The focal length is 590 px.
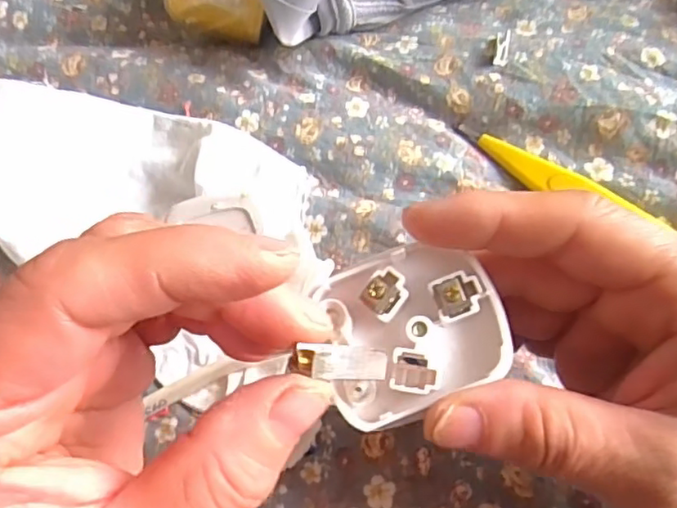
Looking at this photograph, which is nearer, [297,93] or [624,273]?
[624,273]

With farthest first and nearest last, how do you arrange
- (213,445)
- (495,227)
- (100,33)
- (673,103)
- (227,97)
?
1. (100,33)
2. (227,97)
3. (673,103)
4. (495,227)
5. (213,445)

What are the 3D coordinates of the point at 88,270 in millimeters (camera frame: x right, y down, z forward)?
(-43, 3, 106)

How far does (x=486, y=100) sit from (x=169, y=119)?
0.154 meters

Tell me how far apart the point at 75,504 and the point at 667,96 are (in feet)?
0.909

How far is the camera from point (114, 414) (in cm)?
16.4

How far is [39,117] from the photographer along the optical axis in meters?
0.289

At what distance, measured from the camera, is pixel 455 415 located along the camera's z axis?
0.145 metres

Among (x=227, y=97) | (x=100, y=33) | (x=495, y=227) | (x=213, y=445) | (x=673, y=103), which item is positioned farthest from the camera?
(x=100, y=33)

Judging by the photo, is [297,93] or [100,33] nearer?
[297,93]

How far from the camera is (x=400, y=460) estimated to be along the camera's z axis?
21.7cm

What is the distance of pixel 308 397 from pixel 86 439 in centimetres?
6.8

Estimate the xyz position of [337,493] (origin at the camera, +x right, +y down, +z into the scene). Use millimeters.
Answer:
(0, 86, 212)

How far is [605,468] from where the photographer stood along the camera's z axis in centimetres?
13.6

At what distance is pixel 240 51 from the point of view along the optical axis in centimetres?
32.6

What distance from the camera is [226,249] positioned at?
0.107 metres

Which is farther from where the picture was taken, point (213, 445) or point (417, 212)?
point (417, 212)

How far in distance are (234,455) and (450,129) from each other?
0.205 m

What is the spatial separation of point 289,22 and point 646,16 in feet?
0.580

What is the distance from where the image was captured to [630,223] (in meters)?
0.141

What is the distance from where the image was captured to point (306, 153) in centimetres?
27.9

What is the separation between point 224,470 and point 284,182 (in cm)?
17.1

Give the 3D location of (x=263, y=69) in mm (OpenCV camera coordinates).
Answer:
(-39, -96, 311)
